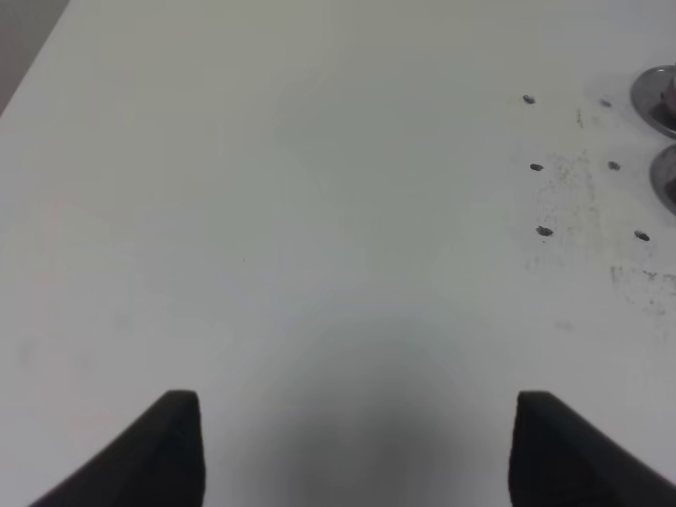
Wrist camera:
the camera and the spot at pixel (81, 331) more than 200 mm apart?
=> Yes
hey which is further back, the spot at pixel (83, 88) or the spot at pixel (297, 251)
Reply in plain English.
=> The spot at pixel (83, 88) is further.
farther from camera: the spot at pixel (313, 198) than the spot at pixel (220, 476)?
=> Yes
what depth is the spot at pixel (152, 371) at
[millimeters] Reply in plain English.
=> That's 374 mm.
